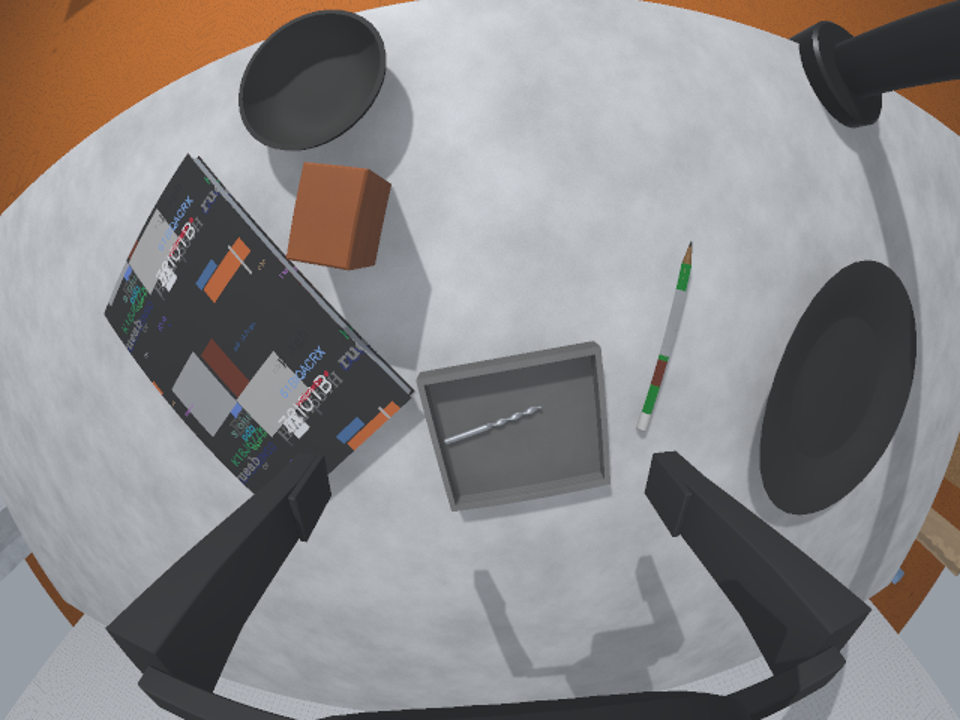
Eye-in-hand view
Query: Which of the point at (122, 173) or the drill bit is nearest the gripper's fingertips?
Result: It's the drill bit that's closer.
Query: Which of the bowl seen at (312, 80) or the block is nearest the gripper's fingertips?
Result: It's the block that's closer.
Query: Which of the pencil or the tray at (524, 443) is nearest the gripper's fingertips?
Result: It's the tray that's closer.
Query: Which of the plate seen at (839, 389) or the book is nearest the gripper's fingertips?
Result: It's the book that's closer.
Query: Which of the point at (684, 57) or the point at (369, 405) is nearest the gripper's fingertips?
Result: It's the point at (369, 405) that's closer.
